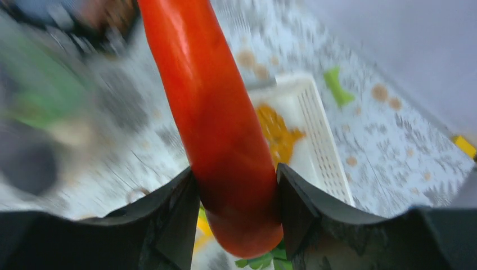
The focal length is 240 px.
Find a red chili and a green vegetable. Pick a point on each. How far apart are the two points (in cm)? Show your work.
Red chili: pixel (216, 120), depth ≈ 10.5 cm
Green vegetable: pixel (343, 97), depth ≈ 49.2 cm
Offset across the image ≈ 23.1 cm
Depth offset = 49.2 - 10.5 = 38.7 cm
Straight-line distance = √(offset across the image² + depth offset²) = √(23.1² + 38.7²) = 45.1 cm
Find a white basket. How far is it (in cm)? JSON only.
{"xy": [292, 97], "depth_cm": 47.8}
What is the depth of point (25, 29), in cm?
42.0
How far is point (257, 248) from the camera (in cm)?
12.8
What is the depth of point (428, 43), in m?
0.42
